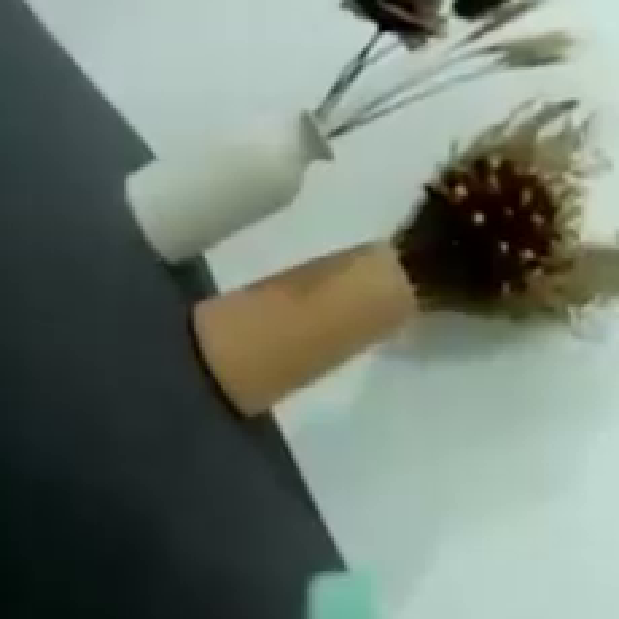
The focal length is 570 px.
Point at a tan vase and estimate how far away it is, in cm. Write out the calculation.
Location: (270, 335)
Edge pixels: (282, 272), (330, 368)
Apparent size = √((330 - 282)² + (368 - 272)²) = 107 px
Real size ≈ 7.0 cm
Depth = focal length × real size / apparent size = 570 × 7.0 / 107 = 37.3 cm
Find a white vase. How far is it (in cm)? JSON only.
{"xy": [200, 197], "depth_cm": 34.4}
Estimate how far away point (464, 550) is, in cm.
48.4
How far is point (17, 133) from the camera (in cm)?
19.8
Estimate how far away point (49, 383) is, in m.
0.161
